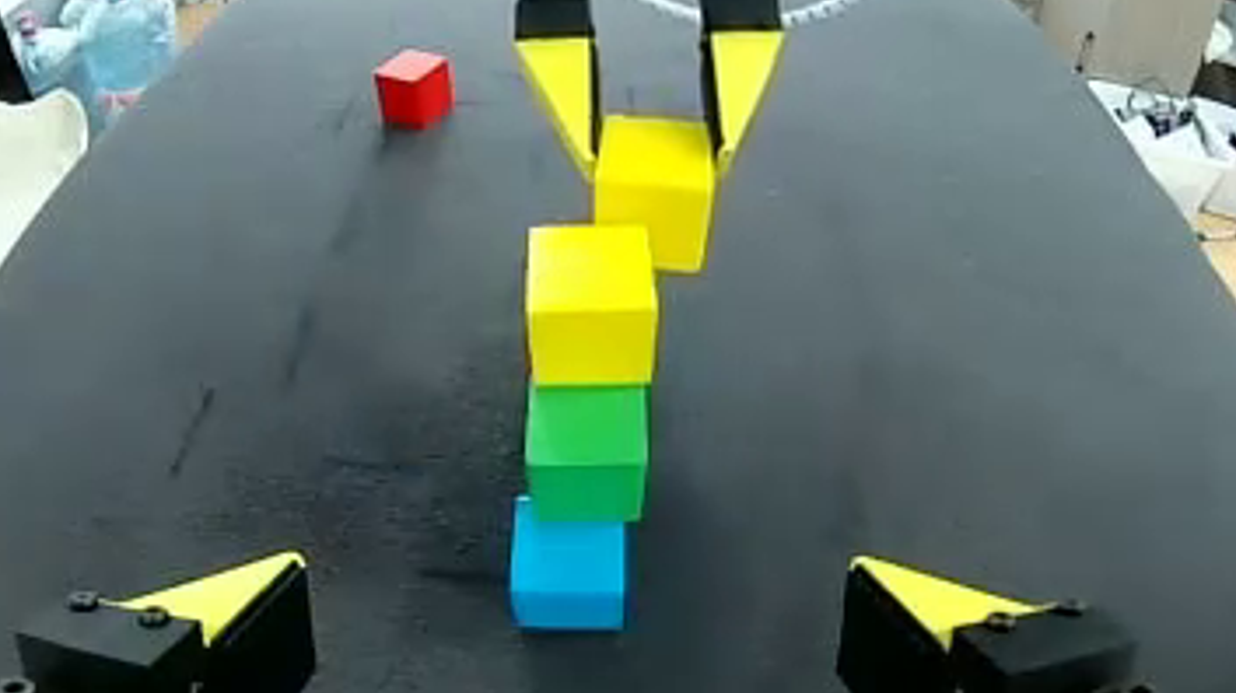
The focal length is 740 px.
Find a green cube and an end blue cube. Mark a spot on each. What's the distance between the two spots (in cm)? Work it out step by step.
Green cube: at (582, 439), depth: about 18.4 cm
End blue cube: at (565, 565), depth: about 18.8 cm
Offset across the image: about 3.6 cm
Depth offset = 18.8 - 18.4 = 0.4 cm
Distance = sqrt(offset across the image^2 + depth offset^2) = sqrt(3.6^2 + 0.4^2) = 3.6 cm
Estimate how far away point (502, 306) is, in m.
0.297
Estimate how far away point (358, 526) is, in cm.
22.9
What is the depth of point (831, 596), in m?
0.207
